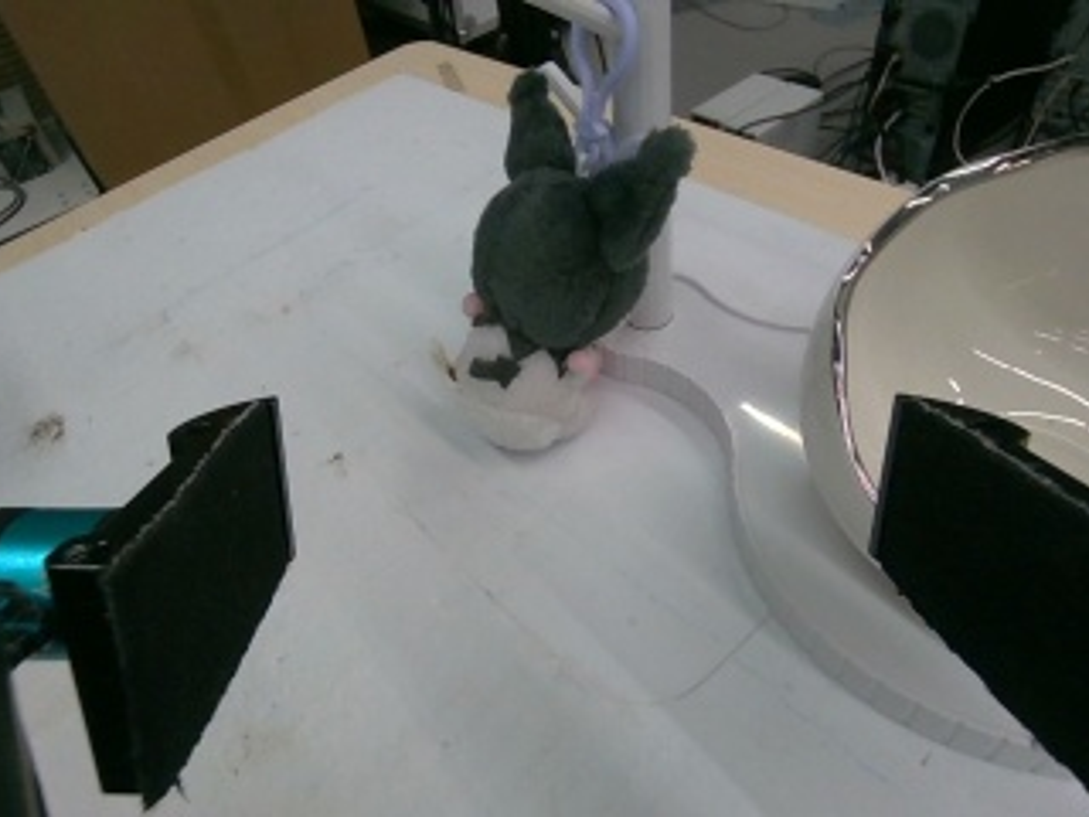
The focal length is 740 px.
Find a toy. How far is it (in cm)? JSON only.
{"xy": [570, 226], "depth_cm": 23.2}
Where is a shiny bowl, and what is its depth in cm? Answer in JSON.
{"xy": [1026, 304], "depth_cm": 21.8}
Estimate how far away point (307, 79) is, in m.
1.81
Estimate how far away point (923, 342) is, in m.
0.22
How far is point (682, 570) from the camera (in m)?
0.24
